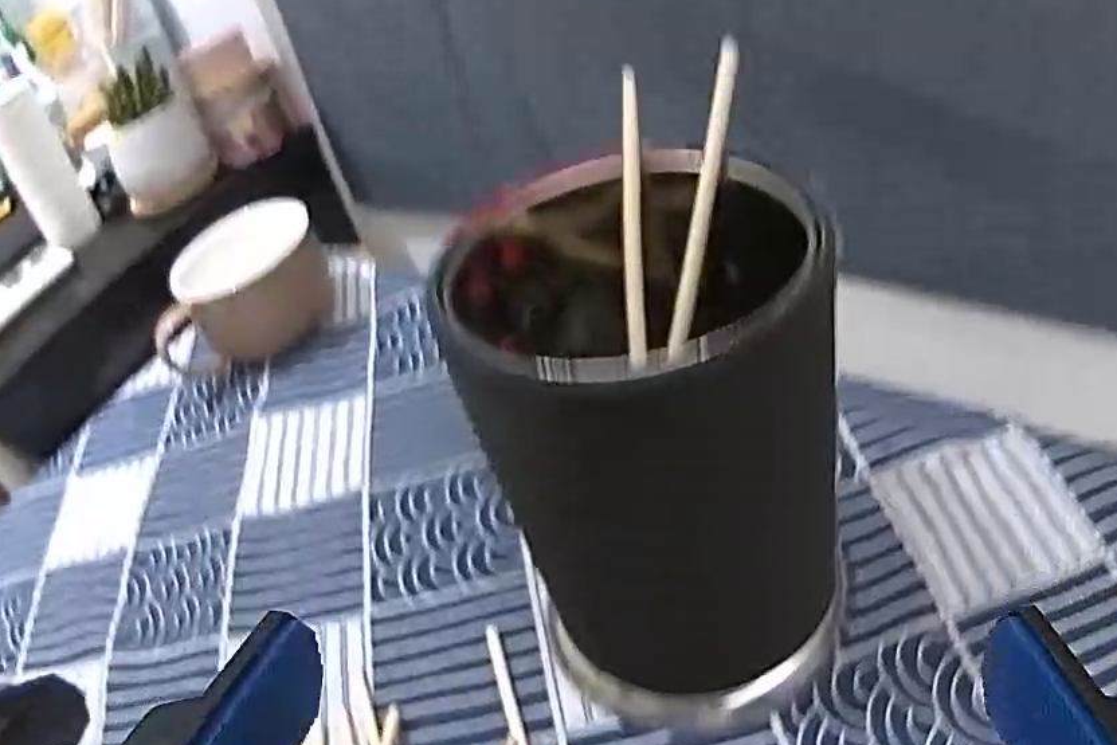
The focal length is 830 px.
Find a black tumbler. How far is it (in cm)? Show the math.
Position in the image: (671, 474)
Edges: (493, 472), (835, 335)
Size in the image = sqrt((835 - 493)^2 + (472 - 335)^2) = 368 px
Real size ≈ 9.5 cm
Depth = focal length * real size / size in the image = 830 * 9.5 / 368 = 21.4 cm
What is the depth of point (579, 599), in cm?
25.0
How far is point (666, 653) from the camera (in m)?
0.25
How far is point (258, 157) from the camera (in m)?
0.58
